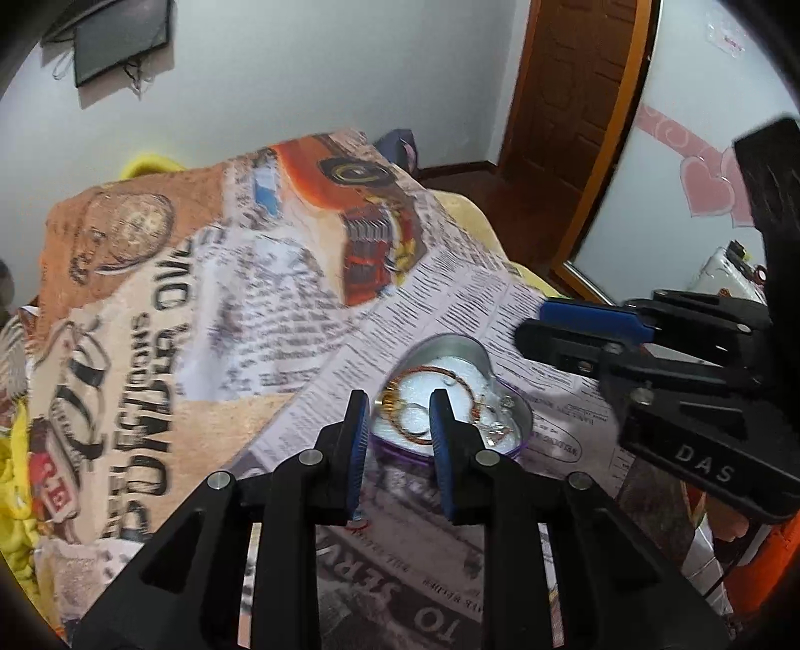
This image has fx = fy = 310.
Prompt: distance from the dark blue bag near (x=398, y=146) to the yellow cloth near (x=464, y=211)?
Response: 97.0 centimetres

